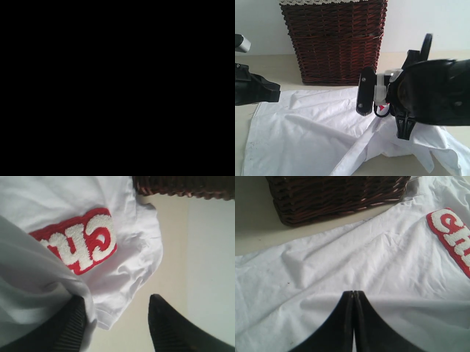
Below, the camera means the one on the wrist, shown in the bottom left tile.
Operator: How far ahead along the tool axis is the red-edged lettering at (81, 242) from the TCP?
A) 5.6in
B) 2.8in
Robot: A)
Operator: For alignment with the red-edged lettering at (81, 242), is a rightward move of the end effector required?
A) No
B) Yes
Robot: A)
